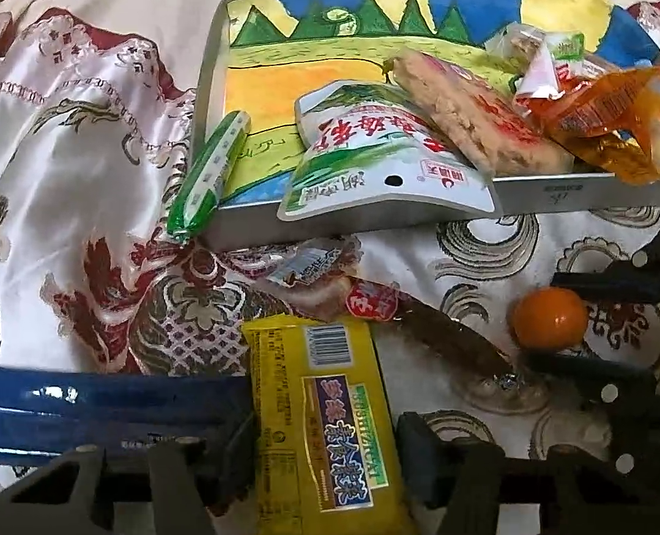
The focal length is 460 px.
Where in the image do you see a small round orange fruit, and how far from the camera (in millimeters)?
[548,318], 175 millimeters

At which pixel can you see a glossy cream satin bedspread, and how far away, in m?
[37,207], 0.182 m

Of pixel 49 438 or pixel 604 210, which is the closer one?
pixel 49 438

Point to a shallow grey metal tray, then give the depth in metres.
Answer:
[599, 192], 0.211 metres

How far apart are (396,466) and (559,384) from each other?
0.084 metres

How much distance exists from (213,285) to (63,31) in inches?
9.26

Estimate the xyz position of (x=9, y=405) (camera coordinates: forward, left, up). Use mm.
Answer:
(128, 116, -47)

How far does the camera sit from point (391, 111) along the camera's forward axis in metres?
0.227

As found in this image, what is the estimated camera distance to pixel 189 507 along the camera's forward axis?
68 mm

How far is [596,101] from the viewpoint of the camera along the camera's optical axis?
7.75 inches

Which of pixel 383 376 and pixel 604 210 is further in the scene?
pixel 604 210

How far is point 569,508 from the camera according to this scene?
0.209ft

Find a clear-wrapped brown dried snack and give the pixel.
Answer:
(446,338)

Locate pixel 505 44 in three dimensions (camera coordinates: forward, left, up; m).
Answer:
(0.284, -0.126, 0.165)

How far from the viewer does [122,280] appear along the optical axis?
209mm

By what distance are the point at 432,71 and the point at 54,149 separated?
20.6 cm

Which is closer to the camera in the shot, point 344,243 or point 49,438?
point 49,438

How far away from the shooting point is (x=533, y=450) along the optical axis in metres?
0.145

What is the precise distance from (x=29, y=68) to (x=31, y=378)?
0.749 ft

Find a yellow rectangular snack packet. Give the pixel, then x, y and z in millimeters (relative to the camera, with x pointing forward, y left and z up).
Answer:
(324, 427), at (144, 2, -53)

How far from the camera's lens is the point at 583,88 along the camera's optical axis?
7.72 inches

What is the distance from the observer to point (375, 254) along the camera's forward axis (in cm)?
22.1
